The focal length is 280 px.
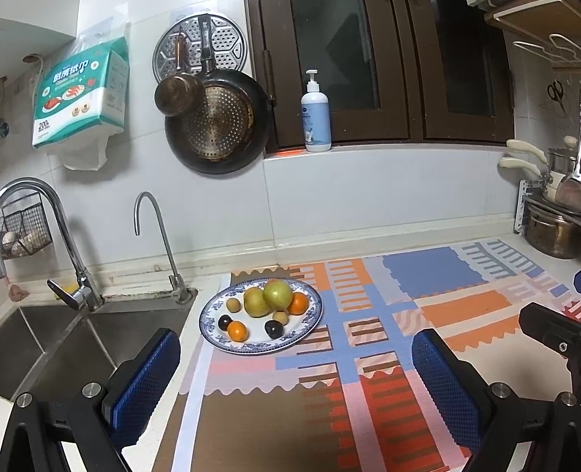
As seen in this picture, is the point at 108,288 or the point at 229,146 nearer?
the point at 229,146

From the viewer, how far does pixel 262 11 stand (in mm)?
516

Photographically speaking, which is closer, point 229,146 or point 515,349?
point 515,349

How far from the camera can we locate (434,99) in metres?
0.603

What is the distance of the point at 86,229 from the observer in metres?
0.613

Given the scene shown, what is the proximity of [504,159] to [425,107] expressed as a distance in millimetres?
257

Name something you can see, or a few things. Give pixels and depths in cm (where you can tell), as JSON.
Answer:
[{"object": "soap bottle", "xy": [316, 115], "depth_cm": 56.1}, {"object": "blue-and-white plate", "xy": [299, 337], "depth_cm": 40.0}, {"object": "patterned mat", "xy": [345, 398], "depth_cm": 29.9}, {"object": "green apple", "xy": [279, 295], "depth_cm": 43.6}, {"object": "yellow pear", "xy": [256, 301], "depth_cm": 45.9}, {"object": "steel sink", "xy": [61, 352]}]

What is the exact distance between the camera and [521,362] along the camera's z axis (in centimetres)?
26.9

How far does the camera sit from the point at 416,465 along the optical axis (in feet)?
0.634

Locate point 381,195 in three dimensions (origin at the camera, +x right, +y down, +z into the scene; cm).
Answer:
(20.9, -9.5, 62.5)

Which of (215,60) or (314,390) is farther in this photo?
(215,60)

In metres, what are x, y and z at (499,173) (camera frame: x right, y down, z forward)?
(0.576, -0.182, 0.609)

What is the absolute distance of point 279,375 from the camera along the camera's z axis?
13.73 inches

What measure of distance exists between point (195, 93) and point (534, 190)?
2.930ft

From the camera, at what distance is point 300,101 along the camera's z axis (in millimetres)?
604

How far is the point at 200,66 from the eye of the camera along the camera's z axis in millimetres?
486

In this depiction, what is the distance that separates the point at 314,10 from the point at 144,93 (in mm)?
445

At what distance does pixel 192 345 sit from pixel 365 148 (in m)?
0.538
